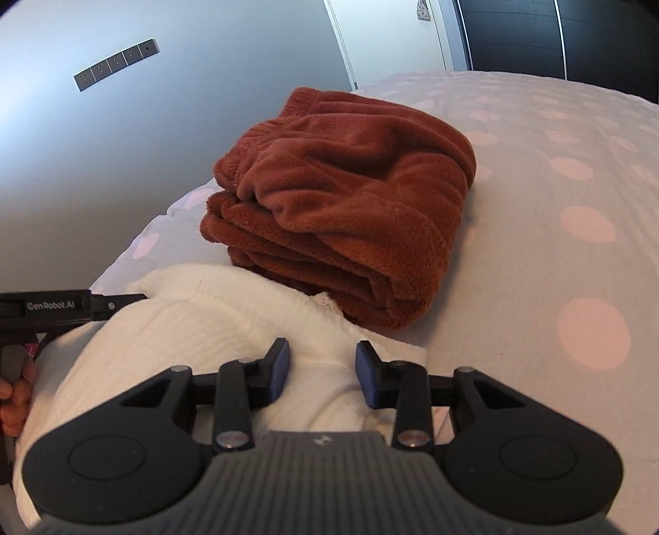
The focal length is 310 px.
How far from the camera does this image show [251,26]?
1363 mm

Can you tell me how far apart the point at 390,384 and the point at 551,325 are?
186mm

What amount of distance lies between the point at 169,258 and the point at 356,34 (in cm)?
240.2

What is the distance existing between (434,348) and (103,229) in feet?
4.74

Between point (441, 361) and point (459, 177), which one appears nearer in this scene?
point (441, 361)

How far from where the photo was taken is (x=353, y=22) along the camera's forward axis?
178.1 cm

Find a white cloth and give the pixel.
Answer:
(198, 329)

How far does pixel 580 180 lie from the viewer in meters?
0.31

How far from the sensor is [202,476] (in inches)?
1.79

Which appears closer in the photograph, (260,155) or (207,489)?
(207,489)

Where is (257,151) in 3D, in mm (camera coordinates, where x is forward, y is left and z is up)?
(243, 58, 108)

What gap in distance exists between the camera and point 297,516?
3.7cm

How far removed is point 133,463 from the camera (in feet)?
0.14

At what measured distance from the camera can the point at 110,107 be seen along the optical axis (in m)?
0.97

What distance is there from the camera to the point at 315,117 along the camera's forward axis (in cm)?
27.0

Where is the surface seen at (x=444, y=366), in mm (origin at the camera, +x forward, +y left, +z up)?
(200, -83, -62)

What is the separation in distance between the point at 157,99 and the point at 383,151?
145.1 centimetres

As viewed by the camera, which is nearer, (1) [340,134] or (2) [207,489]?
(2) [207,489]
